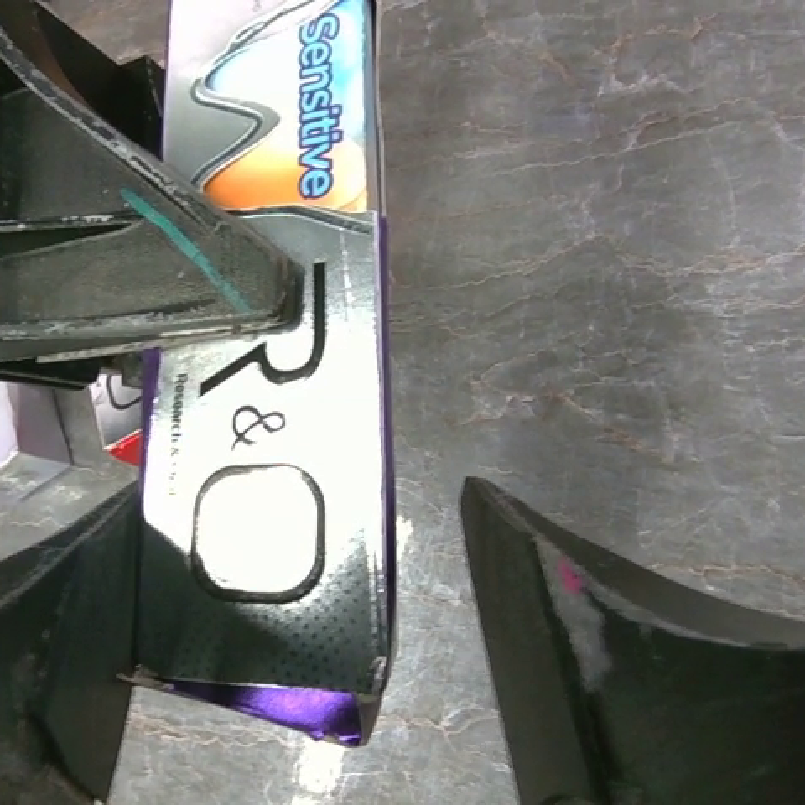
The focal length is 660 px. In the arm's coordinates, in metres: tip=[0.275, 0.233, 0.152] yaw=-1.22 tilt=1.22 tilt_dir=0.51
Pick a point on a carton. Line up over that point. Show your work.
Carton: at (265, 619)
Going straight down, the gripper lands at: (312, 495)
Gap right in the picture ≈ 0.006 m (as if seen from straight overhead; perspective puts the point's pixel left of the landing spot)
Gap up in the picture ≈ -0.028 m
Picture right, in the arm's axes = (cos(yaw), sin(yaw)) = (cos(-1.22), sin(-1.22)) = (0.344, -0.939)
Picture up, in the arm's axes = (-sin(yaw), cos(yaw)) = (0.939, 0.344)
Move = gap right × picture right + gap up × picture up = 0.006 × (0.344, -0.939) + (-0.028) × (0.939, 0.344) = (-0.024, -0.015) m
Target = tip + move = (0.275, 0.233) + (-0.024, -0.015) = (0.251, 0.218) m
Distance to move = √((-0.024)² + (-0.015)²) = 0.028 m
Already lined up (within 0.02 m)? 0.028 ≥ 0.02, so no
